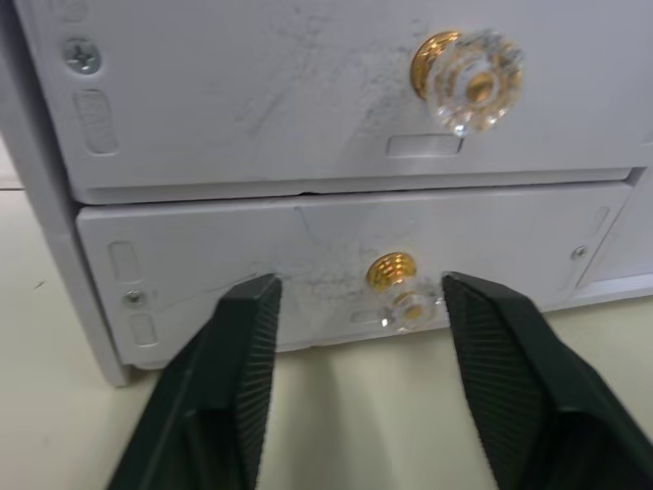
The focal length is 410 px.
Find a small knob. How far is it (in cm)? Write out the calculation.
Pixel: (465, 76)
Opposite edges: (431, 112), (505, 38)
Size in pixels = √((505 - 431)² + (112 - 38)²) = 105 px
Real size ≈ 2.0 cm
Distance = focal length · real size / size in pixels = 410 · 2.0 / 105 = 7.8 cm
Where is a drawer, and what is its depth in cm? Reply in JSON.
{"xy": [180, 254], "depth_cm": 9.9}
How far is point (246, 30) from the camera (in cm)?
7.9
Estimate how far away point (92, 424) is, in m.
0.11
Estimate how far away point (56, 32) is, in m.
0.07
